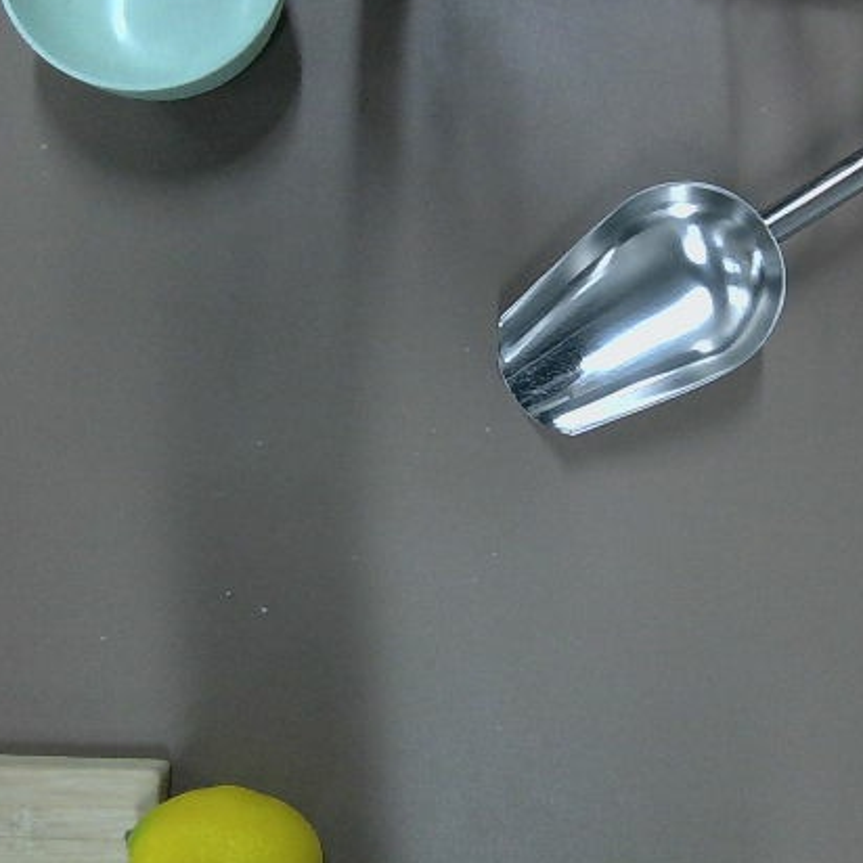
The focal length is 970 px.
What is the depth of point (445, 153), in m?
0.50
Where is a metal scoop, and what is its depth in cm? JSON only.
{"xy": [665, 298], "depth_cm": 47.9}
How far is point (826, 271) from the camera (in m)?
0.51
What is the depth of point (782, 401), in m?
0.50
